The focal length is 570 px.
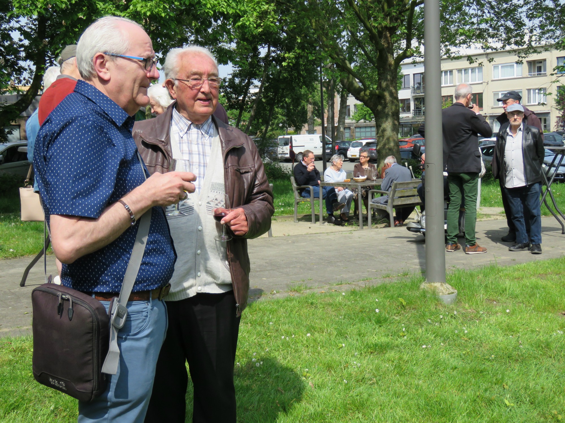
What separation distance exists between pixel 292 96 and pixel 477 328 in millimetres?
22786

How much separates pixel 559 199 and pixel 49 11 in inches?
530

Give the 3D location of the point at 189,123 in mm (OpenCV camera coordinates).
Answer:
(-460, -439, 2812)

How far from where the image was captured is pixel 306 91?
1100 inches

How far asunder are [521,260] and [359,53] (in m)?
15.3

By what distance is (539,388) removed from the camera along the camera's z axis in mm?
3682

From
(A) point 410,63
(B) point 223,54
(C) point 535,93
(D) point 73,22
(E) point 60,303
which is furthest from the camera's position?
(C) point 535,93

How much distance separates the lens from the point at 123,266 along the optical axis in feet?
6.45

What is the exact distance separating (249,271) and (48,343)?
3.60ft

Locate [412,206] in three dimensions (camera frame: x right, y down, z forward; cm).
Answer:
(258, -9, 1126)

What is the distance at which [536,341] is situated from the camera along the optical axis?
4410 millimetres

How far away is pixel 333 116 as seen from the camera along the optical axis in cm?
3728

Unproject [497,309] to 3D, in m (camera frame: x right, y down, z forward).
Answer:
(1.96, 0.90, 5.16)

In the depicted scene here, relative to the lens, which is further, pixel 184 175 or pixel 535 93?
pixel 535 93

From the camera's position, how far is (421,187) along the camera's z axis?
9367mm

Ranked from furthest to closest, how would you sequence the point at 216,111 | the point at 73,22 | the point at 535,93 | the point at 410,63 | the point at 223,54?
1. the point at 535,93
2. the point at 410,63
3. the point at 223,54
4. the point at 73,22
5. the point at 216,111

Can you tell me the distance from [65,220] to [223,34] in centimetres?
1441

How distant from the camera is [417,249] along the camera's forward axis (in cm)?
830

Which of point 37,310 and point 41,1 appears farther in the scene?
point 41,1

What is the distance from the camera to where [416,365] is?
404 cm

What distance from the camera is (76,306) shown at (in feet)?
6.16

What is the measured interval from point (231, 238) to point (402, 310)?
9.43ft

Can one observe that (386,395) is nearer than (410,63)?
Yes
